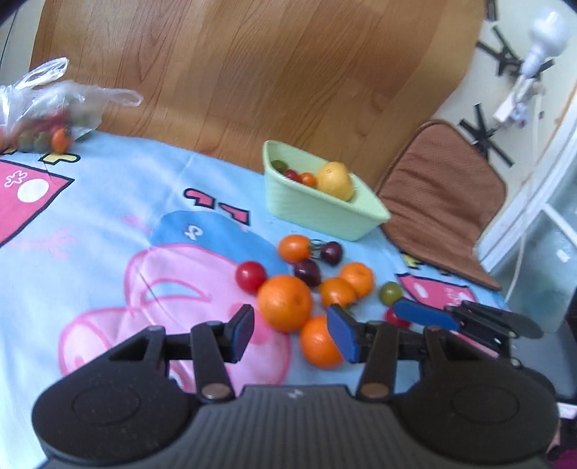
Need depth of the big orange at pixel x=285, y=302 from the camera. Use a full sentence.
The depth at the big orange at pixel x=285, y=302 is 180 millimetres.
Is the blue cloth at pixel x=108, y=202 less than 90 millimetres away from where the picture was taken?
No
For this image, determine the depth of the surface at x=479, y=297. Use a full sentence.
The surface at x=479, y=297 has a depth from the camera of 405 millimetres.
